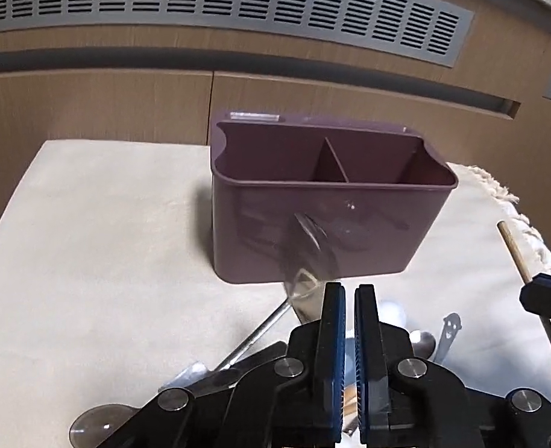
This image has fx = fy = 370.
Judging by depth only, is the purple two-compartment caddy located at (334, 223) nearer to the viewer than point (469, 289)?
yes
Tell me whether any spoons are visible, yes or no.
Yes, there are spoons in view.
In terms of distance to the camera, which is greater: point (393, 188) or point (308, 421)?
point (393, 188)
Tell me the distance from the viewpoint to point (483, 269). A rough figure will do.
34cm
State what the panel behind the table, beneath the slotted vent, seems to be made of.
It seems to be made of wood or a wood-look material.
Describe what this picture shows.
A dark purple divided caddy stands on a pale cloth-covered surface with several utensils in front of it, and black gripper fingers reach in from the bottom of the view.
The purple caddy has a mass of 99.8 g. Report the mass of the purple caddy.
The purple caddy has a mass of 99.8 g.
